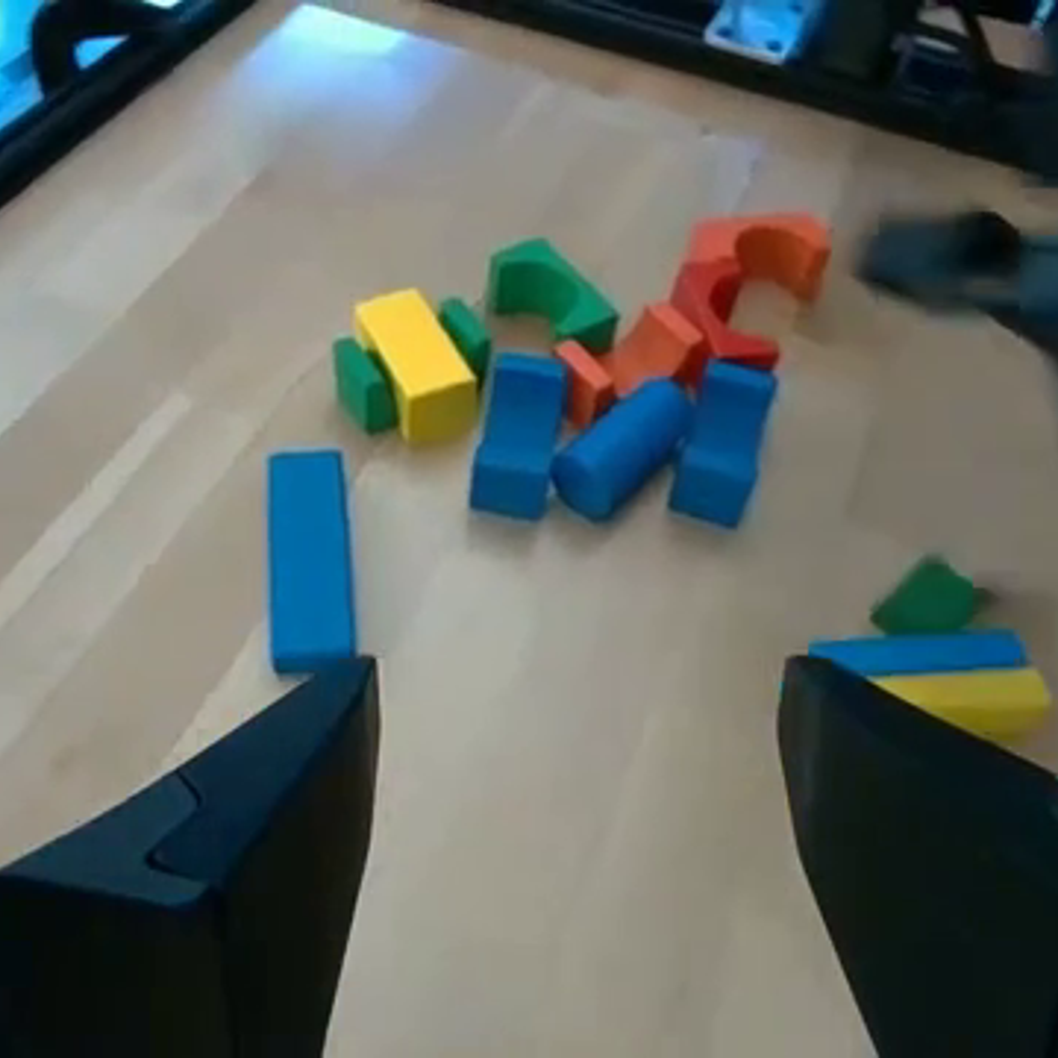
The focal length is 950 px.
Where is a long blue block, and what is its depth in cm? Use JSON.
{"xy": [310, 512], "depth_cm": 35.7}
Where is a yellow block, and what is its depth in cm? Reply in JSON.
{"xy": [392, 321], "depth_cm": 39.8}
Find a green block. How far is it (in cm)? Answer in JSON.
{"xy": [536, 283], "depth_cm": 43.2}
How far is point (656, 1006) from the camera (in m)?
0.279
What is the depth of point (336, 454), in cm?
37.4
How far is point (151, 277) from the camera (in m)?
0.450
